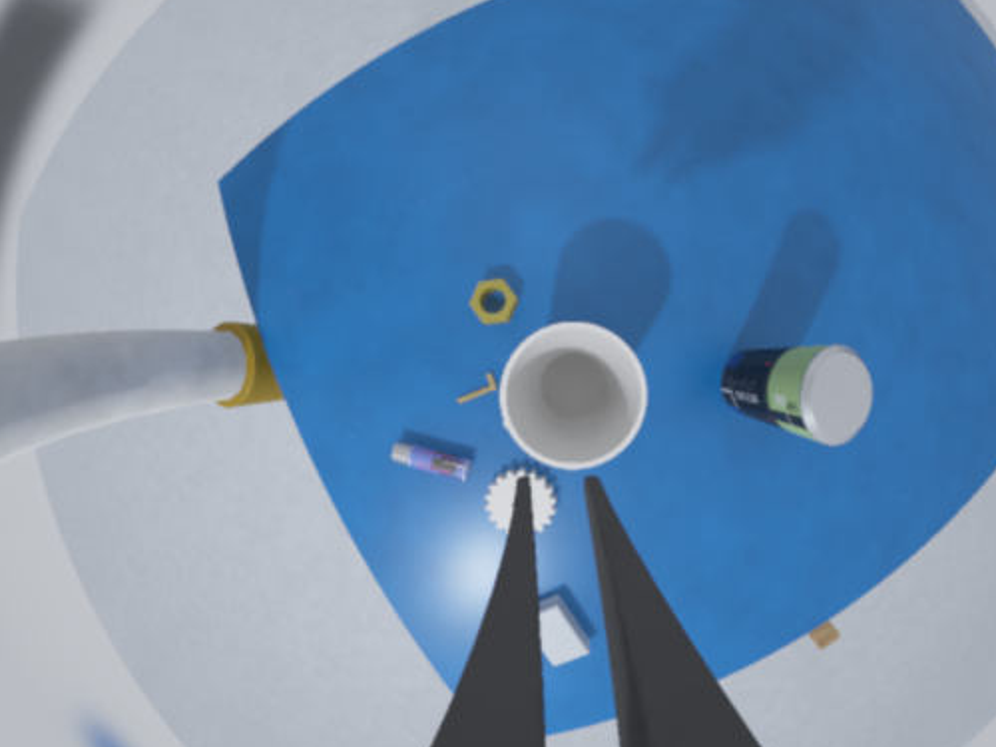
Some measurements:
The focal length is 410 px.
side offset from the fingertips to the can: Right by 134 millimeters.
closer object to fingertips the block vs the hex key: The hex key.
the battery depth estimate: 325 millimeters.
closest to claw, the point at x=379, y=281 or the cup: The cup.
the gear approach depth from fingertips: 140 millimeters.
